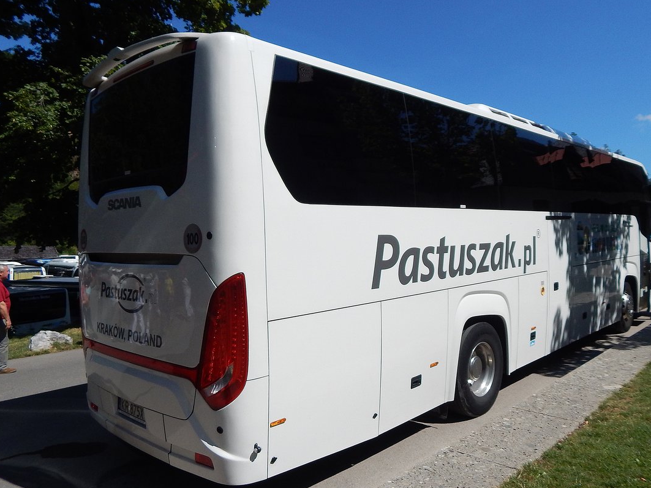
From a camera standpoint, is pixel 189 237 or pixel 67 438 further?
pixel 67 438

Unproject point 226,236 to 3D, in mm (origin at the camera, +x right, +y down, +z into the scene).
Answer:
(-626, -51, 3372)

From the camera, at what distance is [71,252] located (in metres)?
49.3

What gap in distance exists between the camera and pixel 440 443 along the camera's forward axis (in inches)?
202

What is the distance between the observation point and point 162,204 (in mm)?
3773

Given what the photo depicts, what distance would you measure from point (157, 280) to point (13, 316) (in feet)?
33.4

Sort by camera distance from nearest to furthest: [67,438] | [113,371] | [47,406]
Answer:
[113,371] < [67,438] < [47,406]

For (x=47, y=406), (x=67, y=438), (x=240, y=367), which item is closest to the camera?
(x=240, y=367)

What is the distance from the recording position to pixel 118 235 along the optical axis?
422 centimetres

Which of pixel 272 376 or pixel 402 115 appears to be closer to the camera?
pixel 272 376

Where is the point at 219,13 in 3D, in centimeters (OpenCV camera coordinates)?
(-293, -639, 1468)

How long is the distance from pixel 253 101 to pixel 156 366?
1981mm

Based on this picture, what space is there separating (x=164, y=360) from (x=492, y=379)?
12.7 feet

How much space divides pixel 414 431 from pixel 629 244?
22.4 feet

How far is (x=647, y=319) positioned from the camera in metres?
12.0

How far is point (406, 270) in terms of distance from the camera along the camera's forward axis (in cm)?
463

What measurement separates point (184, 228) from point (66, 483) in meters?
2.62

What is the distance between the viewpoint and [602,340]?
32.5 ft

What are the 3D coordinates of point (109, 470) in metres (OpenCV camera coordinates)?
(-1.91, 2.01, 4.73)

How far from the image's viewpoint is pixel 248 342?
3.42 meters

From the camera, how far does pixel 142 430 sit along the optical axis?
394 centimetres

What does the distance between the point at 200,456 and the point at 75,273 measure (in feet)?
74.8

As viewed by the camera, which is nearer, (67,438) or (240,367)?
(240,367)
